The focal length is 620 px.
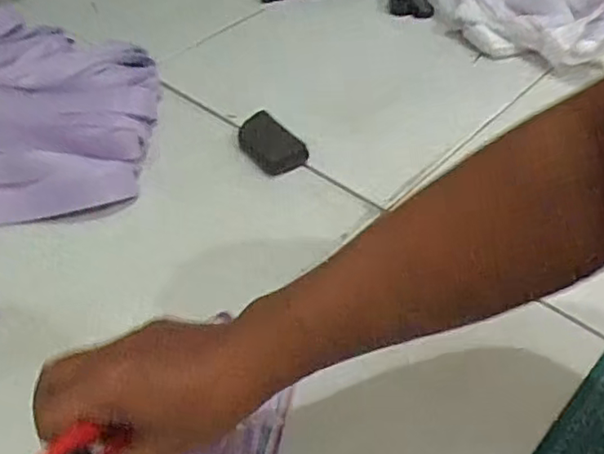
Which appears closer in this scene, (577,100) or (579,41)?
(577,100)

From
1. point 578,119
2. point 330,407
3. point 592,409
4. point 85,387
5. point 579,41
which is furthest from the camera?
point 579,41

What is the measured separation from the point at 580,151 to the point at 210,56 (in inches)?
26.10

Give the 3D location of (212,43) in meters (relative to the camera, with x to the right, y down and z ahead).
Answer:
(-0.125, -0.256, 0.862)

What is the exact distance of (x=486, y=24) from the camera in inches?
31.75

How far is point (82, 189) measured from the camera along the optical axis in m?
0.612

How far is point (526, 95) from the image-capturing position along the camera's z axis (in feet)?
2.466

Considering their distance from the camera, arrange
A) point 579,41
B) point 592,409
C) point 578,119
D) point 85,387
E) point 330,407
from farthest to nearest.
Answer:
point 579,41 > point 330,407 > point 592,409 > point 85,387 > point 578,119

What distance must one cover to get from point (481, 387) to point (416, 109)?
1.333 ft

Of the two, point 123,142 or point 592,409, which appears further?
point 123,142

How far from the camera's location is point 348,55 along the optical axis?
0.859 m

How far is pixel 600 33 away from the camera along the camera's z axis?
755mm

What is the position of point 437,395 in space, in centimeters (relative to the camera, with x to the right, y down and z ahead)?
(11.1, 13.8, 50.5)

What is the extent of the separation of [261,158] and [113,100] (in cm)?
17.4

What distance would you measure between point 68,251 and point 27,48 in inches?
12.90

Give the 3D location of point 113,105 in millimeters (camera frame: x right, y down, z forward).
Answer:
(-201, -130, 661)

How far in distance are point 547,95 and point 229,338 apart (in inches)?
22.45

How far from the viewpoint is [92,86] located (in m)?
0.698

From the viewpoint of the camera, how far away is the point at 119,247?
57.6 cm

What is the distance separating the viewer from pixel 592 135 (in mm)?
297

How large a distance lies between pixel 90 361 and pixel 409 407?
27.3 centimetres

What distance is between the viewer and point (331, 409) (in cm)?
50.0

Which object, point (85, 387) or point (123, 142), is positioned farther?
point (123, 142)
